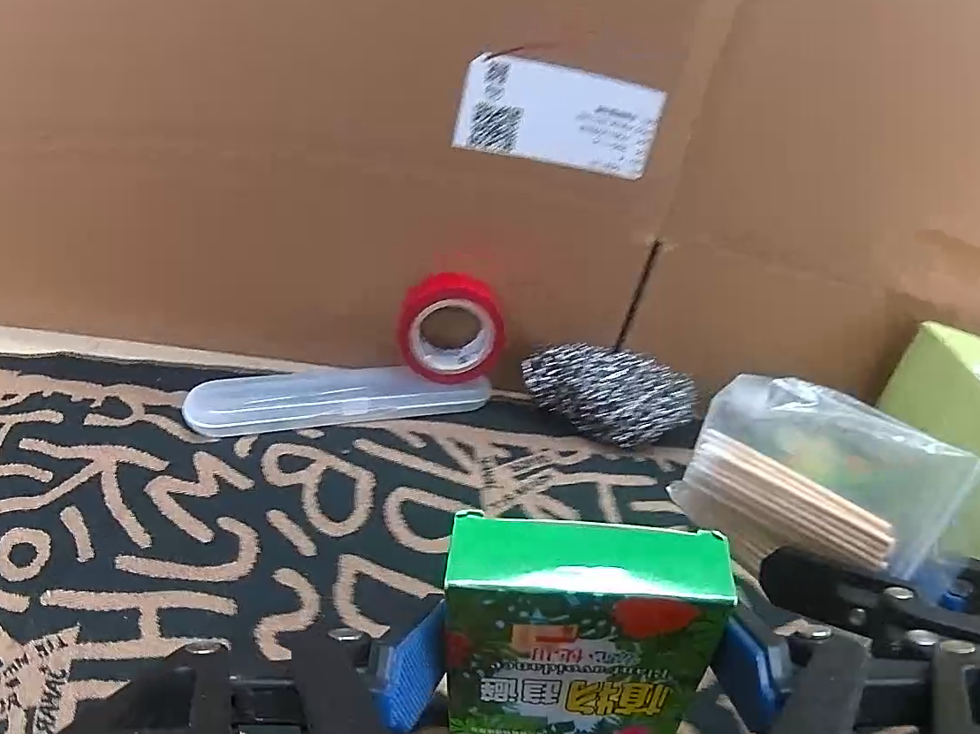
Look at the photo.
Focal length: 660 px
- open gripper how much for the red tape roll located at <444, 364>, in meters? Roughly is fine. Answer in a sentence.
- A grasp on the red tape roll located at <444, 364> requires a jaw opening of about 0.05 meters.
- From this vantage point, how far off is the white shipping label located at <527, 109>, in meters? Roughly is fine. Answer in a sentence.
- Along the camera's viewing axis, the white shipping label located at <527, 109> is 0.24 meters out.
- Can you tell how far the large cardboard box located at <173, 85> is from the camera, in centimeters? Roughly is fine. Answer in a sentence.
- Looking through the camera, the large cardboard box located at <173, 85> is about 20 centimeters away.
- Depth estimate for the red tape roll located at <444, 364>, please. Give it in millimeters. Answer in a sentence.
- The camera is separated from the red tape roll located at <444, 364> by 284 millimeters.
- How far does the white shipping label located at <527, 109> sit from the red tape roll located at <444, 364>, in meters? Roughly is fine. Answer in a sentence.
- In the real scene, the red tape roll located at <444, 364> and the white shipping label located at <527, 109> are separated by 0.12 meters, point to point.
